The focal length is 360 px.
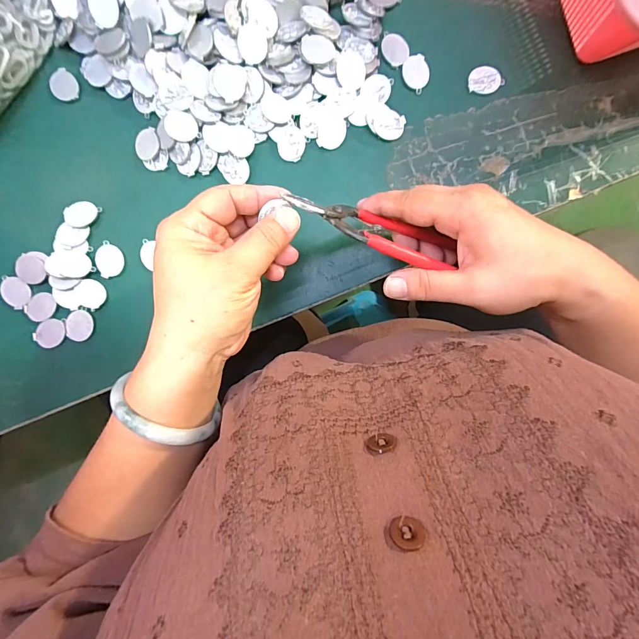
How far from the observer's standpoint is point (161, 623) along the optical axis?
13.2cm

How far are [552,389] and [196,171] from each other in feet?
0.929

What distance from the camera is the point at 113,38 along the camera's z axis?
27.7cm

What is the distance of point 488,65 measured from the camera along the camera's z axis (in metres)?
0.287

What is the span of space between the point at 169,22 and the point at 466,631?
1.304 ft

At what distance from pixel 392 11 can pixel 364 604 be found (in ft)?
1.249

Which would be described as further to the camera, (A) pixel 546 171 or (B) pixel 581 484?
(A) pixel 546 171

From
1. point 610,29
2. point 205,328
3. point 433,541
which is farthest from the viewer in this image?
point 610,29

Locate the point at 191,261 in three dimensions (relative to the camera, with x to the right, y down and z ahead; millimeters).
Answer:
(-68, -31, 192)

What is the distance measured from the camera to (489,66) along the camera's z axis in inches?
11.26

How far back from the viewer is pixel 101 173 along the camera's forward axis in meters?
0.295

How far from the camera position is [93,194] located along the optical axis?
0.296 metres

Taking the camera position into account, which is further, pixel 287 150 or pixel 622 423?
pixel 287 150

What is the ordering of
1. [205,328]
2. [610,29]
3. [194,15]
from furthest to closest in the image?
[194,15] > [610,29] > [205,328]

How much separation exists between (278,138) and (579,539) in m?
0.300

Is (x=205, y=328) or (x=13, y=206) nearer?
(x=205, y=328)

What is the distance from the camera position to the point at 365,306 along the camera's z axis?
86.2 centimetres

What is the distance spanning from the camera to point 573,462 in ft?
0.454

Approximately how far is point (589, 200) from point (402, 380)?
1.139 metres

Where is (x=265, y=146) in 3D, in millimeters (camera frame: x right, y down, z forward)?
(-43, -139, 291)

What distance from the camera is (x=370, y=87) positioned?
28.3 cm

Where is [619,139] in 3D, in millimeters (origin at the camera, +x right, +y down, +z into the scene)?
(240, -144, 289)

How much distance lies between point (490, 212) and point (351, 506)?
0.168 meters
